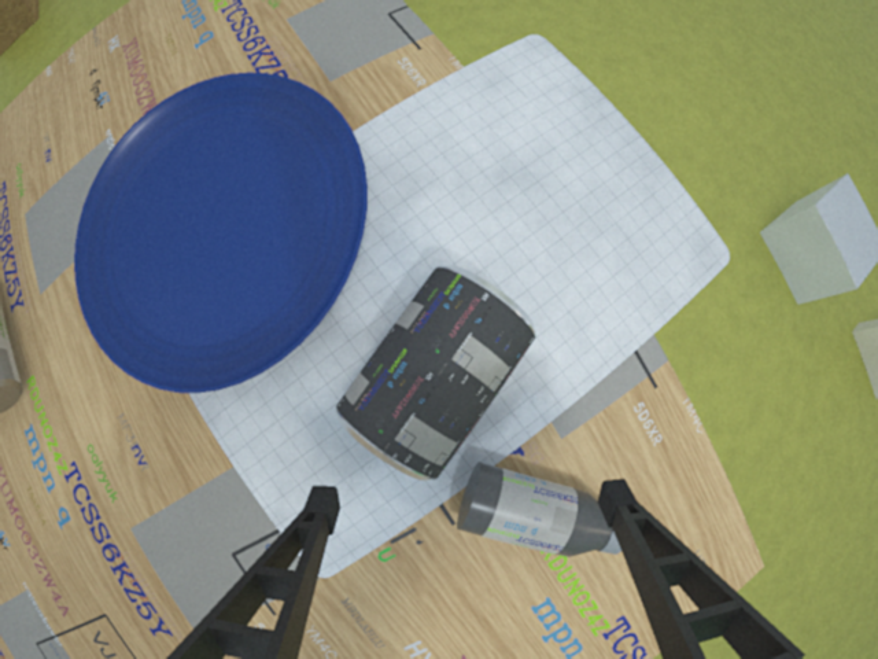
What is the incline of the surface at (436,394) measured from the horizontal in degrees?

11

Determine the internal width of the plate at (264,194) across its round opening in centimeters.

25.7

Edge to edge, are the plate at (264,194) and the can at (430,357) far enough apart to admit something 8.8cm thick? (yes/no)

no

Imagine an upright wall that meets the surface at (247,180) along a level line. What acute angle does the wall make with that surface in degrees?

90

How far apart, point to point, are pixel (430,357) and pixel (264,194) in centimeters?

19.2

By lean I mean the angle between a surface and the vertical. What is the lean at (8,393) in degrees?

1

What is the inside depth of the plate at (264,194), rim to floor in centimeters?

1.7

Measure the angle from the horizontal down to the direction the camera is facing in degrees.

83

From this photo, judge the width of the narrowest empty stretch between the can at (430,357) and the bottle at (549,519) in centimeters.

1.9

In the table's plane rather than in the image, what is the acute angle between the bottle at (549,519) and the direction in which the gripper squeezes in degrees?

19

